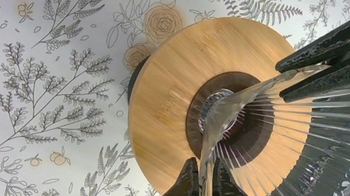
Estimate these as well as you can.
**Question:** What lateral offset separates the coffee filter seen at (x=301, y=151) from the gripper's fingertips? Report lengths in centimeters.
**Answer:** Right: 5.9 cm.

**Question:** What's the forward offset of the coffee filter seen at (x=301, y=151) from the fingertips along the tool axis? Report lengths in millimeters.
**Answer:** 32 mm.

